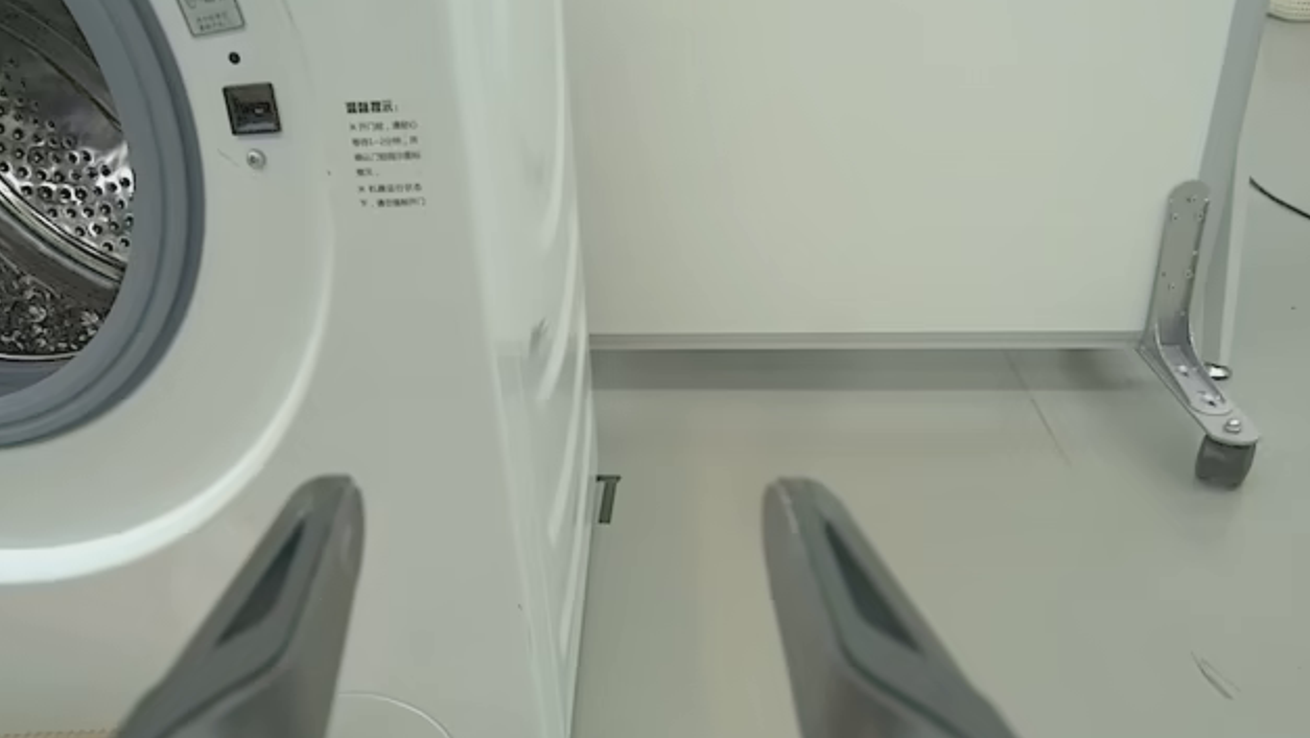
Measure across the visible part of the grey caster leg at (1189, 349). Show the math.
True size ≈ 24.0 cm
Edge pixels: (1164, 223), (1216, 485)
Size in pixels = √((1216 - 1164)² + (485 - 223)²) = 267 px
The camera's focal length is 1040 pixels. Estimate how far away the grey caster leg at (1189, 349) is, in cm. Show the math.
Distance = focal length × true size / size in pixels = 1040 × 24.0 / 267 = 93.5 cm
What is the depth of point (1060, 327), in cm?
98.6
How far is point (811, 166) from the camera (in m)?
0.944
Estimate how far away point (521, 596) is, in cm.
51.5
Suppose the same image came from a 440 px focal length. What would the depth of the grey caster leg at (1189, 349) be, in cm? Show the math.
Distance = focal length × true size / size in pixels = 440 × 24.0 / 267 = 39.6 cm
